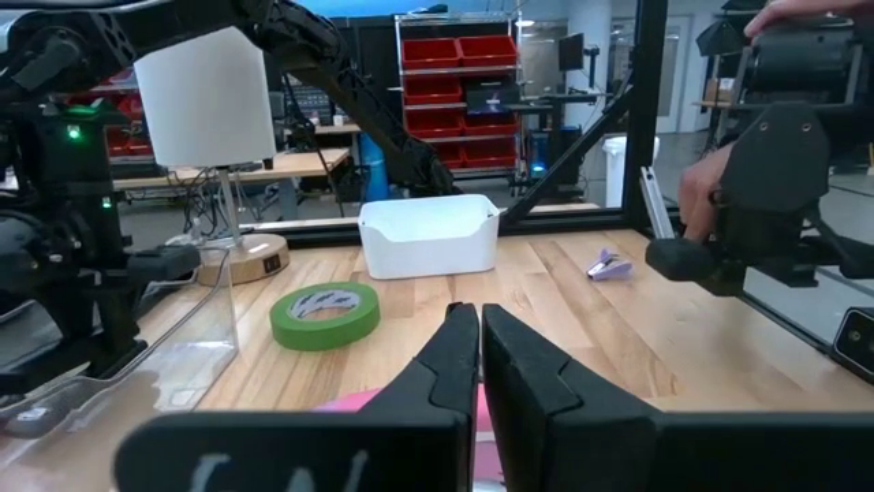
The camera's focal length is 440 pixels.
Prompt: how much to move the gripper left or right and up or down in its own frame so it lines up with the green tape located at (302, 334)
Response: Left 15.2cm, then down 17.8cm.

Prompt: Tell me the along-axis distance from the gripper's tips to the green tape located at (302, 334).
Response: 29.7cm.

